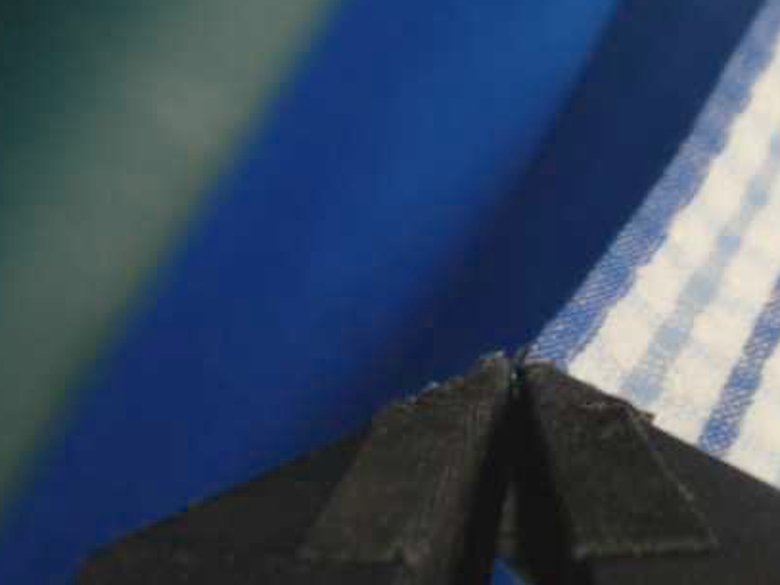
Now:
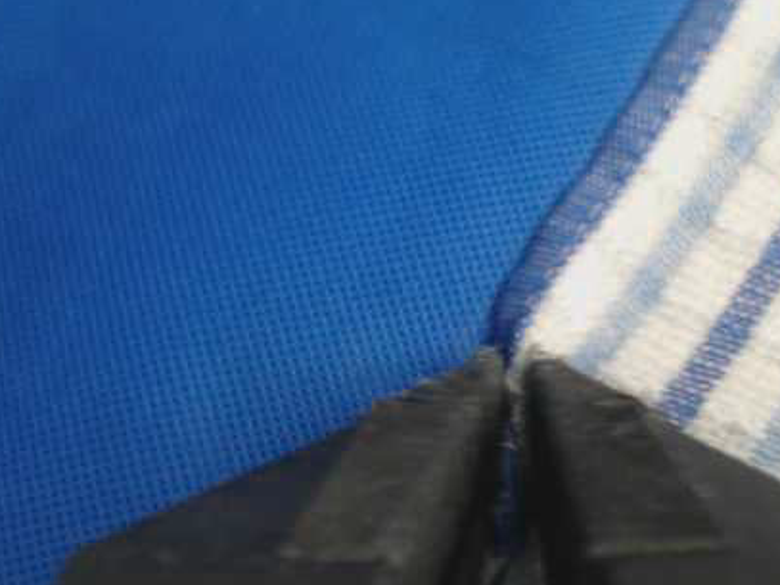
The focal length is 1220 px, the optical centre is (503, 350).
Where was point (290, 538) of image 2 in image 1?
on the gripper
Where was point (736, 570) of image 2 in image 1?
on the gripper
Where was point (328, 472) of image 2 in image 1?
on the gripper
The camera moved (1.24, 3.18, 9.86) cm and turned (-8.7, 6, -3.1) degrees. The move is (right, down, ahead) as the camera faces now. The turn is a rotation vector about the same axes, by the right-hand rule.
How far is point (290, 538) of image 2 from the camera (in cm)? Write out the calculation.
Same point in image 1: it moves with the camera, so can't triangulate
Depth: about 8.7 cm
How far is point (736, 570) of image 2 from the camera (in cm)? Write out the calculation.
Same point in image 1: it moves with the camera, so can't triangulate
Depth: about 8.1 cm
